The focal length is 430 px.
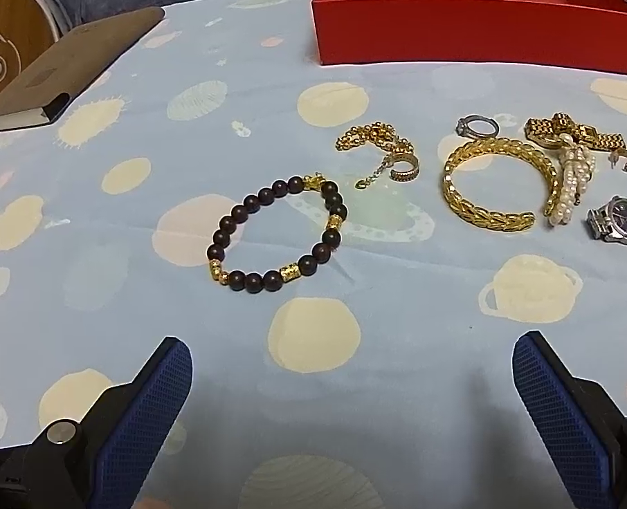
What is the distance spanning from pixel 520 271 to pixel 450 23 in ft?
0.591

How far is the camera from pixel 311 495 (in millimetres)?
124

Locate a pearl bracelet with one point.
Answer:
[566, 182]

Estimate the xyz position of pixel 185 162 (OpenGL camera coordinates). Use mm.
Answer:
(-76, 53, -242)

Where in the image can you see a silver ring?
[475, 126]

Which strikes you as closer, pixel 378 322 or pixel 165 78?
pixel 378 322

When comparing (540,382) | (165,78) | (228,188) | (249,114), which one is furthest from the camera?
(165,78)

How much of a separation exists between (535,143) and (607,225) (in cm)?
6.9

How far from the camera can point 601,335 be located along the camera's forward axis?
0.136 meters

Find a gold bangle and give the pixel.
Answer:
(491, 185)

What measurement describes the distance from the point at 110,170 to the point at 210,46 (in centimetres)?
16.5

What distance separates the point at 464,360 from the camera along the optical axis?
0.143 m

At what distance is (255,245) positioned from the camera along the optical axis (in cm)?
19.4

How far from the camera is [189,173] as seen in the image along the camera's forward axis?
235mm

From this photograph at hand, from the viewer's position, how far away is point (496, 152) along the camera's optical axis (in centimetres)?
20.5

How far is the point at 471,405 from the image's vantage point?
133 mm

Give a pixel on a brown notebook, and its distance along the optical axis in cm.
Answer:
(69, 72), 34.4 cm

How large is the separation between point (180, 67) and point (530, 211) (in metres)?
0.297

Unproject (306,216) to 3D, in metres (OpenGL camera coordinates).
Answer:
(-0.003, 0.017, -0.199)

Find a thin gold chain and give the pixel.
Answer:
(378, 148)

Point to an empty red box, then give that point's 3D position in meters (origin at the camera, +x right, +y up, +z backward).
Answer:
(477,3), at (0.103, 0.161, -0.226)

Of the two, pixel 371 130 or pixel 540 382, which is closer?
pixel 540 382

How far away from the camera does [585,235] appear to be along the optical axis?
16.5cm
